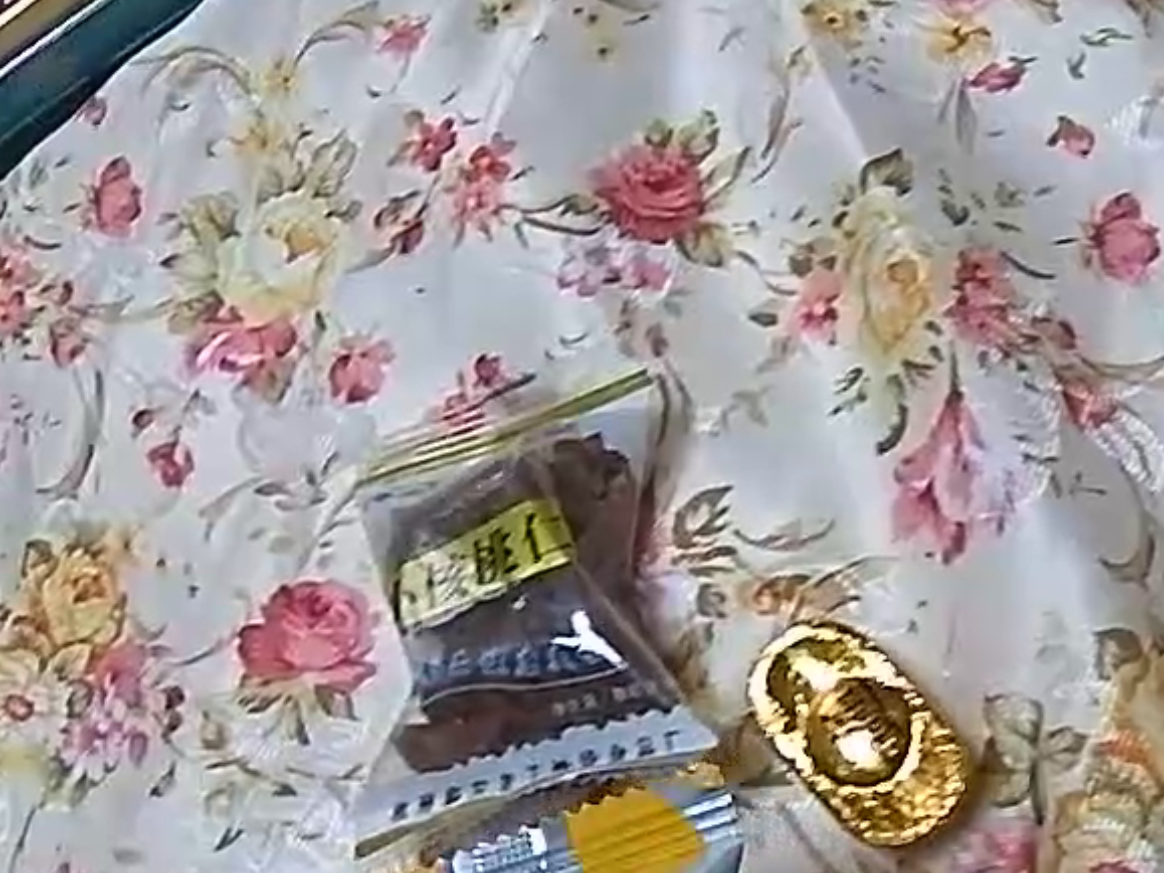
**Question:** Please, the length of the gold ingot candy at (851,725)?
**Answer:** Taking its longest dimension, the gold ingot candy at (851,725) measures about 3.8 cm.

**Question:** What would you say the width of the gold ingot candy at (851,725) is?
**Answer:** The physical width of the gold ingot candy at (851,725) comes out to 2.2 cm.

